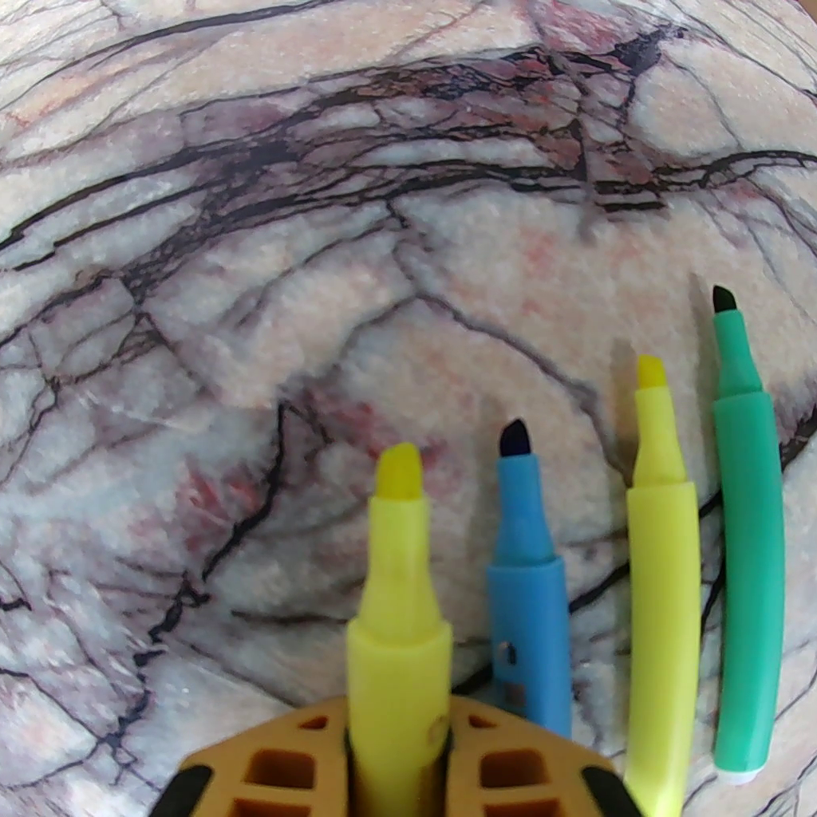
<question>does the gripper need to shift right to line up with the green felt pen at (743, 409)
(A) No (B) Yes</question>
<answer>(B)</answer>
<question>From the hand camera, give the yellow pen at (661, 498)'s vertical offset from the gripper centerline.
(A) down by 1 in (B) up by 1 in</question>
<answer>(B)</answer>
<question>Operator question: is the blue pen at (530, 645) to the gripper's left in this view?
(A) No (B) Yes</question>
<answer>(A)</answer>
<question>What is the forward (approach-axis) distance from the jaw tips to the green felt pen at (743, 409)?
(A) 5 in (B) 2 in (C) 1 in (D) 10 in</question>
<answer>(C)</answer>
<question>I'm aiming for the yellow pen at (661, 498): left or right from here?
(A) right (B) left</question>
<answer>(A)</answer>
